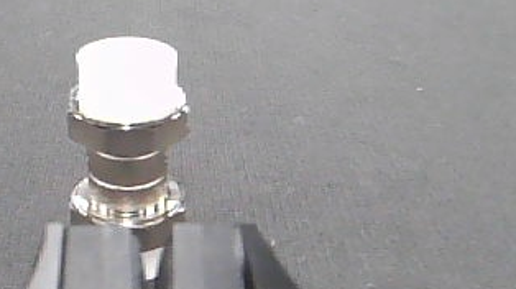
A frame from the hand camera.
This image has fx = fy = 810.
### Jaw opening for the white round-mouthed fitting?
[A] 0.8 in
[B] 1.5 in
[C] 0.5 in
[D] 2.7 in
[B]

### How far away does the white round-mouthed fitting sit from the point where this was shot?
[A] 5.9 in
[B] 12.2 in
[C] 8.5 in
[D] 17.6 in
[B]

